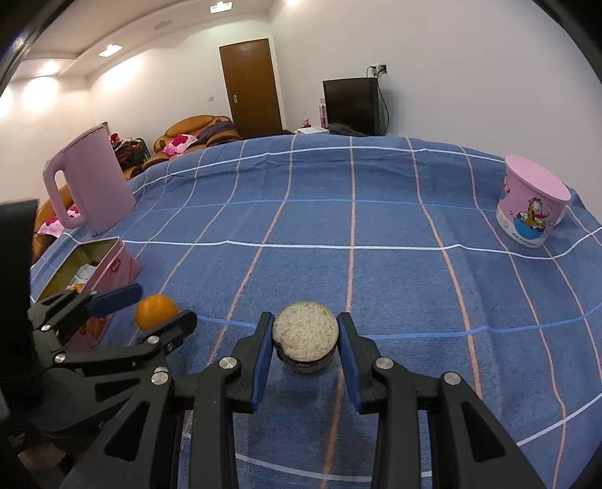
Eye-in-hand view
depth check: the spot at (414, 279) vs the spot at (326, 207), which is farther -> spot at (326, 207)
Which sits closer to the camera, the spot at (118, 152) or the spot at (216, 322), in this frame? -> spot at (216, 322)
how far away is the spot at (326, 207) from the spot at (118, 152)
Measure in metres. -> 4.181
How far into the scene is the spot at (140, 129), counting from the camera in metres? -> 2.862
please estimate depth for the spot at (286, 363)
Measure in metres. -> 0.105
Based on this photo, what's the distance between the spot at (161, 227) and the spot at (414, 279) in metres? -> 0.335
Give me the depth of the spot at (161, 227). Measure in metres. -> 0.298
